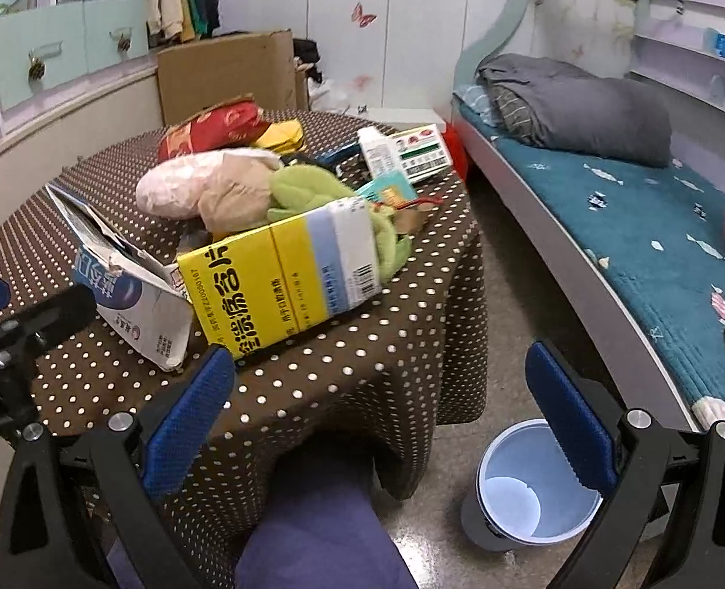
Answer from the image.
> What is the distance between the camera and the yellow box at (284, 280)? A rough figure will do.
0.16 meters
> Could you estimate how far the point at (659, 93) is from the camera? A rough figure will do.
1.26 meters
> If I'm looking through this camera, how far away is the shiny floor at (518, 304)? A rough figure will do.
1.18 meters
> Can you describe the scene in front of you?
You are in a room with a table covered by a dark polka-dot cloth, cluttered with boxes, packets and a soft green item. To the right is a bed with teal patterned bedding and a grey bundle on it. Your two blue-padded gripper fingers are open in the foreground, and an open bin stands on the floor.
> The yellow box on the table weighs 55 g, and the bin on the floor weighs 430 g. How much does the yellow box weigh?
55 g
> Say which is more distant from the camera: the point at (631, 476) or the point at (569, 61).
the point at (569, 61)
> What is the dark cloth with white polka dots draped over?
The polka-dot cloth is draped over the table.
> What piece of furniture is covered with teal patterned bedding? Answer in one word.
Bed
